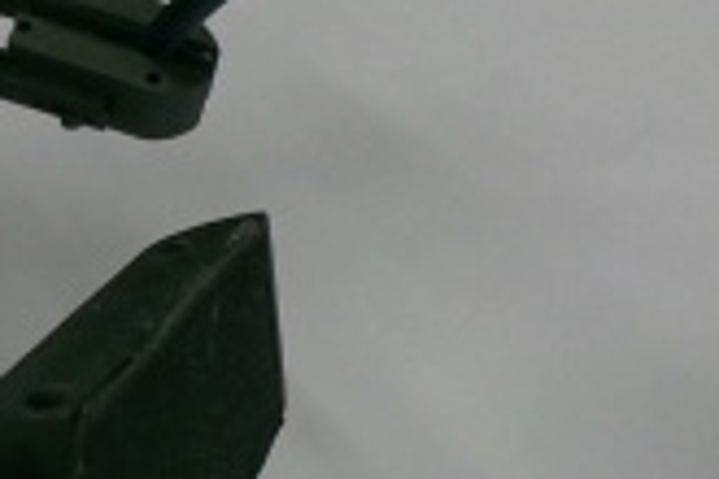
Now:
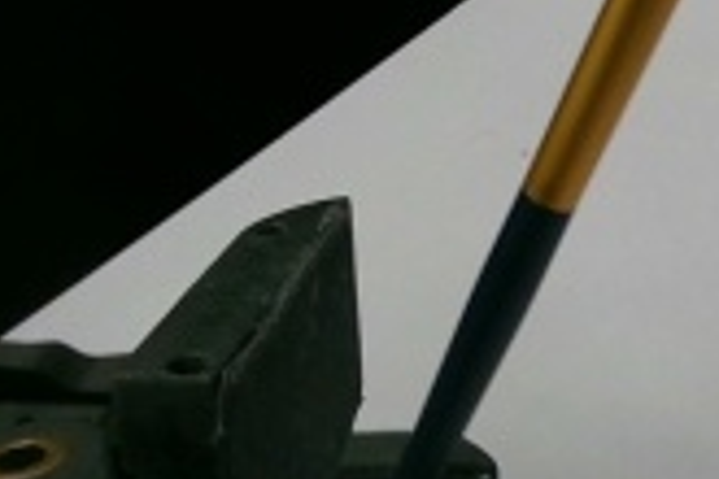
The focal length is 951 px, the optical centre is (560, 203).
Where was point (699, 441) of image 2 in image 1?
[432, 192]
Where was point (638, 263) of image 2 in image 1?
[424, 45]
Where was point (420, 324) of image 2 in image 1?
hidden
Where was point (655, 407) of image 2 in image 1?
[405, 160]
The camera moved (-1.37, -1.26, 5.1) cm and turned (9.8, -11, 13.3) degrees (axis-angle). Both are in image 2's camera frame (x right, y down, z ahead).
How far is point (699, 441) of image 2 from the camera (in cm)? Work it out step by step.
Same point in image 1: (432, 192)
Lens distortion: small
With the camera's turn undone = (432, 192) rotated by (-9.8, 11, -13.3) degrees = (634, 363)
Disparity in y = 363 − 441 = -78 px
Pixels from centre = 363 − 203 = 160 px
Depth = (focal length × move down − pixels from centre × move ahead) ÷ disparity = (951 × (-1.26) − 160 × 5.1) ÷ (-78) = (-1198.26 − 816) ÷ (-78) = -2014.26 ÷ (-78) = 25.8 cm
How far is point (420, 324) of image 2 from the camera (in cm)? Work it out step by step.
Same point in image 1: hidden, so can't triangulate
Depth by eye ≈ 34.1 cm
